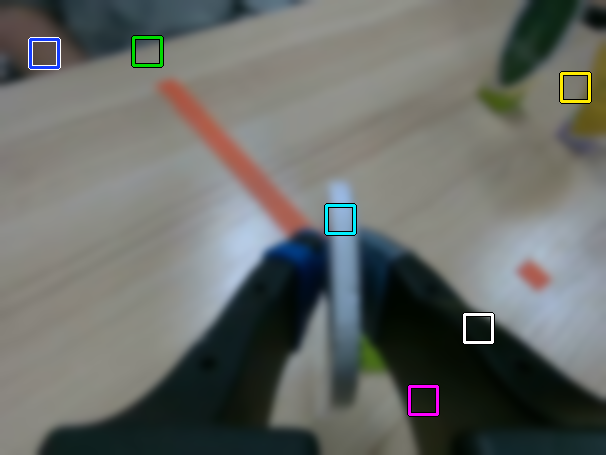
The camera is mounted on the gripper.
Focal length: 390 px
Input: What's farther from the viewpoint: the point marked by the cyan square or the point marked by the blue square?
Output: point marked by the blue square
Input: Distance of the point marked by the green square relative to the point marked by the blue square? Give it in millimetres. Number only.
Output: 182
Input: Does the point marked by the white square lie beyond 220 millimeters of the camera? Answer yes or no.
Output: no
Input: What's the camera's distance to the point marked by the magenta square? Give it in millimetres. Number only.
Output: 110
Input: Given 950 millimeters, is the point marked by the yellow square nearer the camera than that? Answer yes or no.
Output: yes
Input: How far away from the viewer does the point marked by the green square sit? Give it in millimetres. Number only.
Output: 381
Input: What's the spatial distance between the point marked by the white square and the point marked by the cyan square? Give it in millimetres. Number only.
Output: 56
